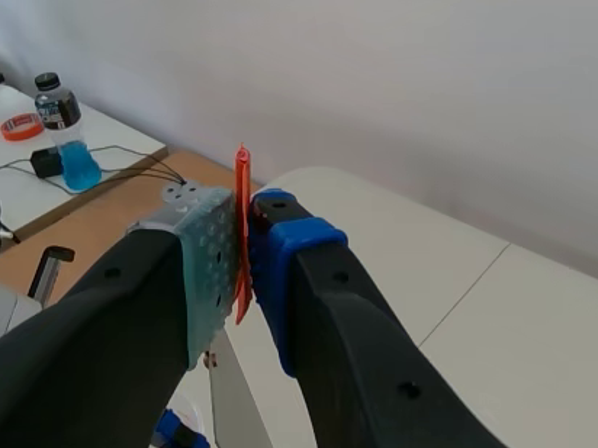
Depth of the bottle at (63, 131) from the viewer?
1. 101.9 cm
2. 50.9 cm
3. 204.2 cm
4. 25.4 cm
1
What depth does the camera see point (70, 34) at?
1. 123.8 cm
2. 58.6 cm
1
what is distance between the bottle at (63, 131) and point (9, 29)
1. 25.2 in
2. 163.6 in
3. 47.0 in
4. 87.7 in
1
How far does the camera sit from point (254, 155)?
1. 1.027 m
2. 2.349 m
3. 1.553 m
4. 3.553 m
1
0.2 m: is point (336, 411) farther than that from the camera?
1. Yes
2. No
2
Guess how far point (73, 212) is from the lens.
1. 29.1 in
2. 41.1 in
2
